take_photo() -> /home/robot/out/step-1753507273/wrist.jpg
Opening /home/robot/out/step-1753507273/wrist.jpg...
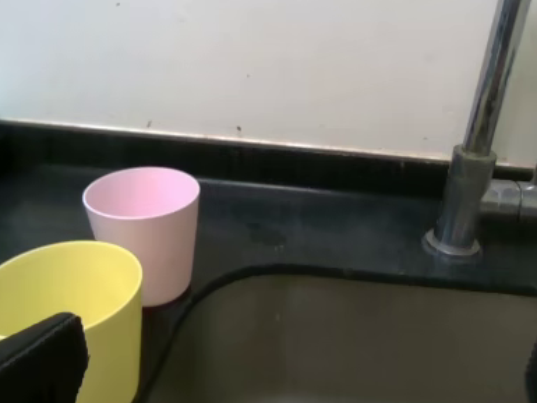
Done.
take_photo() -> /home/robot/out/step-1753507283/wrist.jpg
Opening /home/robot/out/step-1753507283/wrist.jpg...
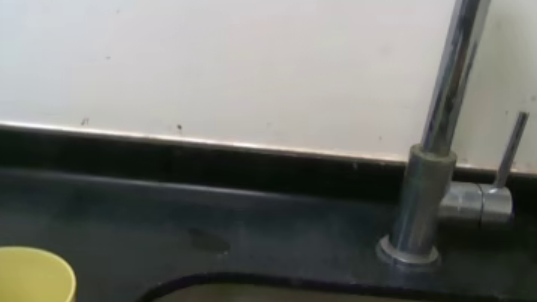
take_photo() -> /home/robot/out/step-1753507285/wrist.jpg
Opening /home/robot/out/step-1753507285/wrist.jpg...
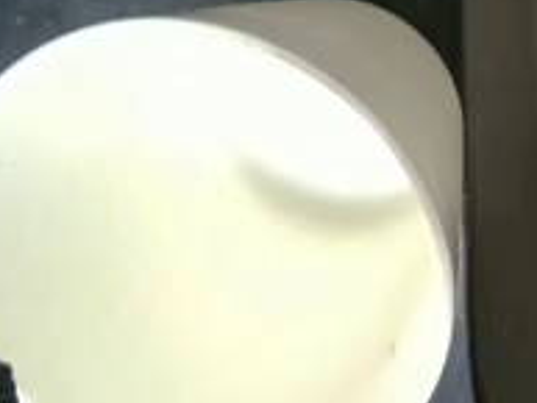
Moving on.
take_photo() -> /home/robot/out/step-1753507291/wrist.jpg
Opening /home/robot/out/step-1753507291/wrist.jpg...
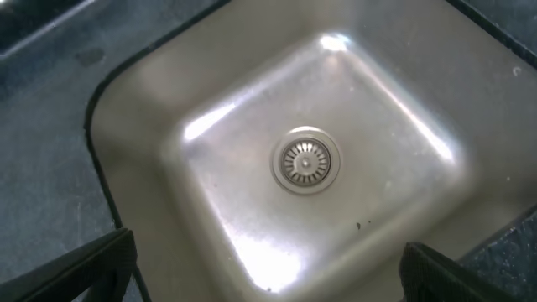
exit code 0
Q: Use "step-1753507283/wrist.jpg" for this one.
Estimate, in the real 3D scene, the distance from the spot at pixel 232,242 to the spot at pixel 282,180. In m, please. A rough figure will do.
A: 0.11 metres or so.
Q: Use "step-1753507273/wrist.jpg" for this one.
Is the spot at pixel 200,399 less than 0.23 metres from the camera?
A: No.
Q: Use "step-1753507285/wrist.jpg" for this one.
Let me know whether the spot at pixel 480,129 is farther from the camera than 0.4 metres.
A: No.
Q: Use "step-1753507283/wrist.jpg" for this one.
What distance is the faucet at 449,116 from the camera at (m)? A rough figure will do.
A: I'd estimate 0.38 metres.
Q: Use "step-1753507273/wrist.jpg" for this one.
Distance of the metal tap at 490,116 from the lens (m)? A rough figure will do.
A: 0.36 metres.
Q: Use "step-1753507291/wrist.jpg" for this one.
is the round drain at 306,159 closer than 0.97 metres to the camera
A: Yes.
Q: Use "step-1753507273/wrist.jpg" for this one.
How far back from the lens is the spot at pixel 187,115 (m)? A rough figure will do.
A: Its depth is about 0.50 metres.
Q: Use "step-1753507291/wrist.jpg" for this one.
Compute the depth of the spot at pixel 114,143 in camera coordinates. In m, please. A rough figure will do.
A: The spot at pixel 114,143 sits about 0.35 metres away.
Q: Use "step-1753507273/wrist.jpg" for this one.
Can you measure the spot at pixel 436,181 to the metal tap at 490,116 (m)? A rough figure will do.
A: That's roughly 0.13 metres.
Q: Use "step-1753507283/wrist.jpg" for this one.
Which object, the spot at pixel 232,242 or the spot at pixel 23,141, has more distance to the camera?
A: Looks like the spot at pixel 23,141.
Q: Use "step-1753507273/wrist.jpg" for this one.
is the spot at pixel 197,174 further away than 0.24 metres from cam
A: Yes.
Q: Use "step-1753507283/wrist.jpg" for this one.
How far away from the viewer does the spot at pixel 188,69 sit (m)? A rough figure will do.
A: Depth: 0.48 metres.
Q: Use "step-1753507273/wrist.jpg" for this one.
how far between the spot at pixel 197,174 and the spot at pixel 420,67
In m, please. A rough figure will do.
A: It comes to 0.26 metres.
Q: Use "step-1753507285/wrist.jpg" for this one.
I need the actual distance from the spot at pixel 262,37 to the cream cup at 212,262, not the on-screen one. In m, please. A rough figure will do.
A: About 0.07 metres, straight-line.
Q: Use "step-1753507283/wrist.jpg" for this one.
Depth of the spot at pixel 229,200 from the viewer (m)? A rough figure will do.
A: That's 0.48 metres.
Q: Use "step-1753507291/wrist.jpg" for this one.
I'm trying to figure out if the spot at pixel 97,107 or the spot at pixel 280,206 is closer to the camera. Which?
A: The spot at pixel 97,107 is nearer.
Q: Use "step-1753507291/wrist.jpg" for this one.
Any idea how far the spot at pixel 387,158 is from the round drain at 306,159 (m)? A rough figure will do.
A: Straight line: 0.12 metres.
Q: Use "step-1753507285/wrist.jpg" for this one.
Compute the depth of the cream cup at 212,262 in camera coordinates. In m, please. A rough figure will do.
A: That's 0.18 metres.
